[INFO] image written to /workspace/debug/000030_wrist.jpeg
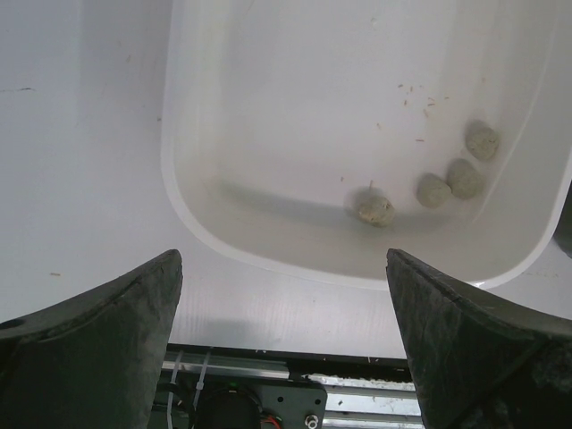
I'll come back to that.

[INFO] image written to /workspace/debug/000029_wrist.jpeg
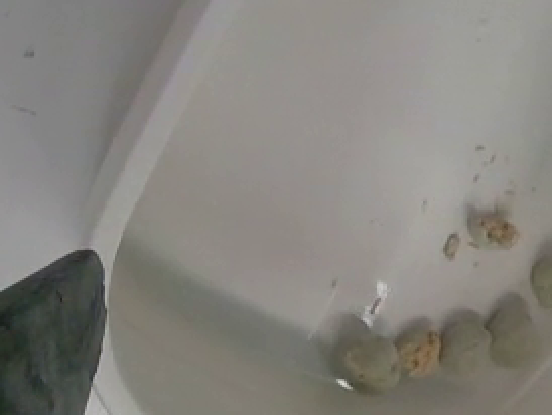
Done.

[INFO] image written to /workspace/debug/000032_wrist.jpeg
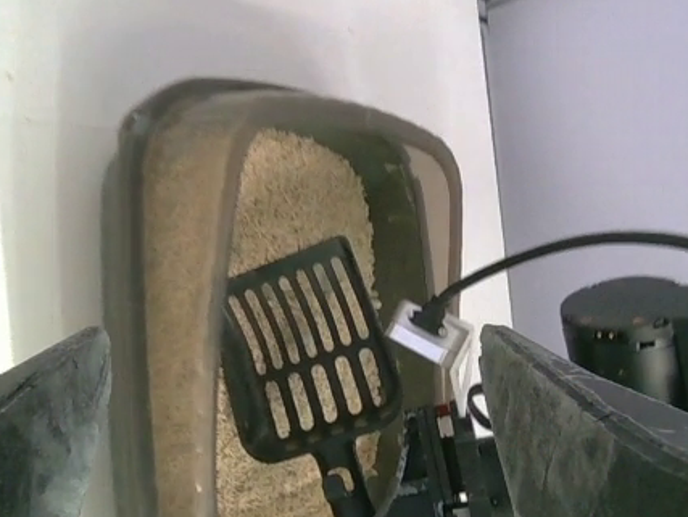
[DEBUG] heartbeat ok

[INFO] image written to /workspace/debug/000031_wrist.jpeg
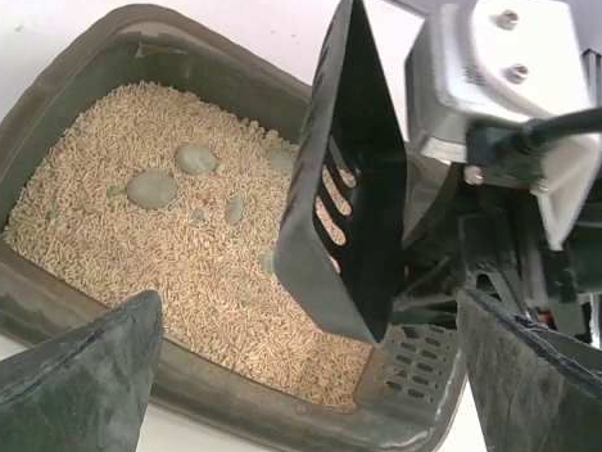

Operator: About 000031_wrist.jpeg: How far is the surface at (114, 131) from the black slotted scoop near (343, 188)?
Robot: 23.5 cm.
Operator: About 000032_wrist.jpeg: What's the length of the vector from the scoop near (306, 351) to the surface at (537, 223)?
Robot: 50.9 cm.
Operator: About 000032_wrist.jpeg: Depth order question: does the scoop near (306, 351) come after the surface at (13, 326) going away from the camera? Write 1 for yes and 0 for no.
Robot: 1
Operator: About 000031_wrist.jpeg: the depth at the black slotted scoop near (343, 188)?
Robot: 24.2 cm.
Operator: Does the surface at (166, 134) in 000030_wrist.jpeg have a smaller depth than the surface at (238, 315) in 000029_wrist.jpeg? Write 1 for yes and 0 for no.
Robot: 1
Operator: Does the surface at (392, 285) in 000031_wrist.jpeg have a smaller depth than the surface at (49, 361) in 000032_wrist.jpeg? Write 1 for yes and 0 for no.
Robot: 0
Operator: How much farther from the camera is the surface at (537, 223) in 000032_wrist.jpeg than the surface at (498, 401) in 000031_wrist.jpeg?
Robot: 68.2 cm.
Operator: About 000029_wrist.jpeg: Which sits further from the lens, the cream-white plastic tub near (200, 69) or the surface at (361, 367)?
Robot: The surface at (361, 367).
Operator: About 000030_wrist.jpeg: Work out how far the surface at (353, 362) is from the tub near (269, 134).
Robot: 25.7 cm.
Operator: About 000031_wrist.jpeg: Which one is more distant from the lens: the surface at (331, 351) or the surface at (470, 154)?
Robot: The surface at (331, 351).
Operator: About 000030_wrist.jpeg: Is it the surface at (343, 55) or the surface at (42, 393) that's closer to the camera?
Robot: The surface at (42, 393).
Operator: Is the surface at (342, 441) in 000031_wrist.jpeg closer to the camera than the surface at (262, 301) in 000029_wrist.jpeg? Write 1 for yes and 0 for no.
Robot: 1
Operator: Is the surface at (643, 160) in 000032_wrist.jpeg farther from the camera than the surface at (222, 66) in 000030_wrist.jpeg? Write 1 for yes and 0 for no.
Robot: 1
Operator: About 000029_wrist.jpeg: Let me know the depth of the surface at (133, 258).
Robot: 34.8 cm.
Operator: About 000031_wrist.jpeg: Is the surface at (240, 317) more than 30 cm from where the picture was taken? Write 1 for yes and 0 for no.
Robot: 1
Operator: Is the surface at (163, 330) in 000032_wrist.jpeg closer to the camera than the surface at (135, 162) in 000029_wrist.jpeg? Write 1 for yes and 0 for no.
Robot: 0
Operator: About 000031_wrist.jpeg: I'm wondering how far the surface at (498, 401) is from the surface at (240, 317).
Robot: 26.4 cm.
